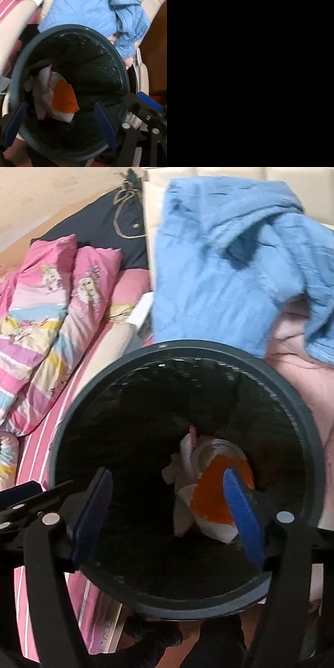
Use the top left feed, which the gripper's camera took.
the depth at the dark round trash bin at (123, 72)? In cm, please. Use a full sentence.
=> Measured from the camera, the dark round trash bin at (123, 72) is 28 cm away.
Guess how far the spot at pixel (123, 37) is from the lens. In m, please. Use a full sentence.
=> From the lens, the spot at pixel (123, 37) is about 0.36 m away.
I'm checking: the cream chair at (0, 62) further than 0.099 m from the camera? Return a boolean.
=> true
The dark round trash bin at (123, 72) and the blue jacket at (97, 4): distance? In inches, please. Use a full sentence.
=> The dark round trash bin at (123, 72) and the blue jacket at (97, 4) sit about 7 in from each other.
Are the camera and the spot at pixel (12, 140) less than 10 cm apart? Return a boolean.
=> true
